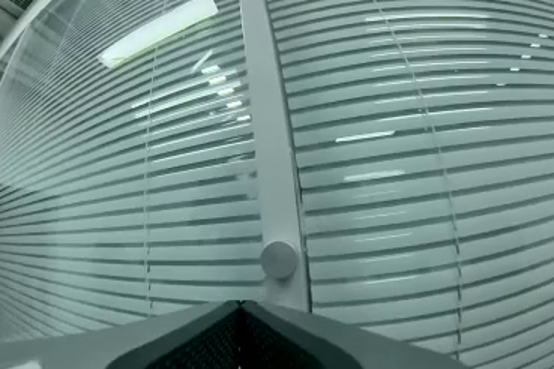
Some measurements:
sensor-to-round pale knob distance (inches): 6.9
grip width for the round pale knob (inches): 1.2
